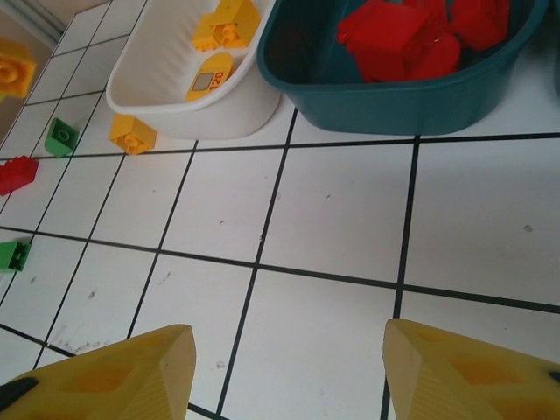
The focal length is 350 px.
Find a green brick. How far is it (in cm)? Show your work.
Position in the image: (62, 136)
Opposite edges: (53, 154), (68, 125)
Apparent size = √((68 - 53)² + (154 - 125)²) = 33 px
True size ≈ 4.1 cm
Depth = focal length · true size / apparent size = 350 · 4.1 / 33 = 43.5 cm
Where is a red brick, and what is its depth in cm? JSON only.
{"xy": [17, 173], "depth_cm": 42.8}
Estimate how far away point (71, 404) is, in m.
0.057
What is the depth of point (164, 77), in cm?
36.3
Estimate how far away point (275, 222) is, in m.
0.257
